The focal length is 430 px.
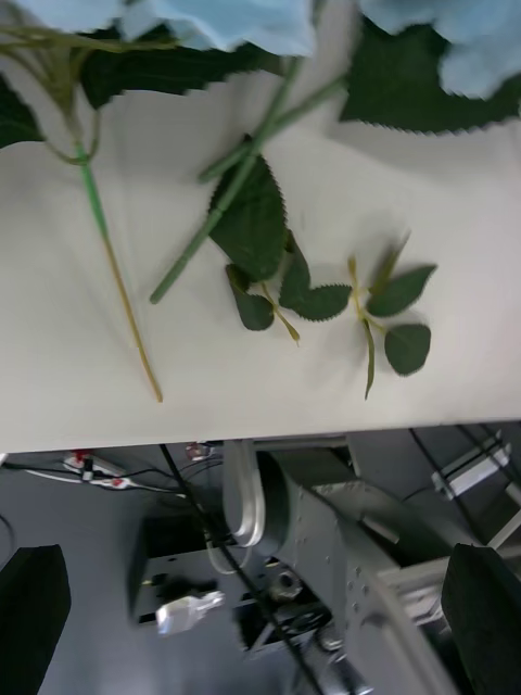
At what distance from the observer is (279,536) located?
55.6 centimetres

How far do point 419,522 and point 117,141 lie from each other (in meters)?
0.475

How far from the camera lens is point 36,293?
221 millimetres

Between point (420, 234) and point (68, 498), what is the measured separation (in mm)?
1336

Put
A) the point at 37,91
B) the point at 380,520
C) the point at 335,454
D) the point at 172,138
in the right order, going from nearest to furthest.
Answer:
1. the point at 37,91
2. the point at 172,138
3. the point at 380,520
4. the point at 335,454

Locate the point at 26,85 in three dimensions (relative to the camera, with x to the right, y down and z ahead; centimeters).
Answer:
(-9.5, -10.8, 17.3)

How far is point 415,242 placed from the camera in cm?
28.9

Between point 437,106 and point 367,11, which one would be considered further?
point 437,106

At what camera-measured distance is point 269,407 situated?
0.332 m

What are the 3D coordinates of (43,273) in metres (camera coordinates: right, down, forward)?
(-0.110, -0.038, 0.217)

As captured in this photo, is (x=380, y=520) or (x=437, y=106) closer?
(x=437, y=106)

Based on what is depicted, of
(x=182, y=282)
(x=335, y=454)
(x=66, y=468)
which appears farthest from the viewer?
(x=66, y=468)

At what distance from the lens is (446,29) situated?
0.605 feet

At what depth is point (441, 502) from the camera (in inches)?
92.63

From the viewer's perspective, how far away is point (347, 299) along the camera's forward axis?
28.5 centimetres

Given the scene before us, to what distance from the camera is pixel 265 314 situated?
0.254 meters

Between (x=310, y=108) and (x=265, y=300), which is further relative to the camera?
(x=265, y=300)

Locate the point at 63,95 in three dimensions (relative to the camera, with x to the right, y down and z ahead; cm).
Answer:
(-8.2, -10.7, 17.8)

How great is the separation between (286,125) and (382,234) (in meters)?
0.098

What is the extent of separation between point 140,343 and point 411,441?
1.859m

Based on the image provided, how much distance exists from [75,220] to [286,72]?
0.125 m

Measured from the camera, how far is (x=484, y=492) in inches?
95.93

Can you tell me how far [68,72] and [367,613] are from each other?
0.468 m
